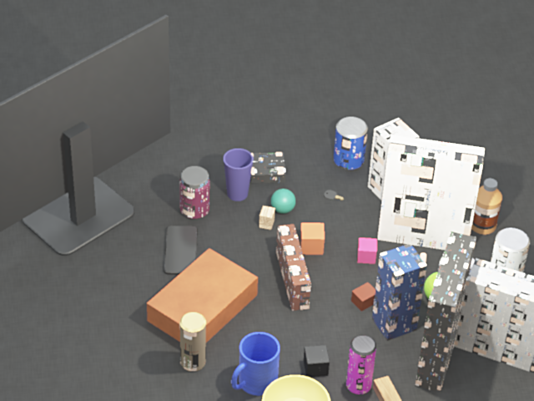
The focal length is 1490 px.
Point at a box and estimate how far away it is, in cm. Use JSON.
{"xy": [429, 191], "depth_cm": 329.4}
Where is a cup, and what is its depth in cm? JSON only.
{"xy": [238, 173], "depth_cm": 342.6}
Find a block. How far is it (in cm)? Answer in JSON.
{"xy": [316, 361], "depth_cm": 310.5}
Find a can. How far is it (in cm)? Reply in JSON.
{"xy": [193, 341], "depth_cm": 306.3}
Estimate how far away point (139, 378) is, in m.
3.117
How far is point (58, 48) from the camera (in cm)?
388.1
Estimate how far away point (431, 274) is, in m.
3.354
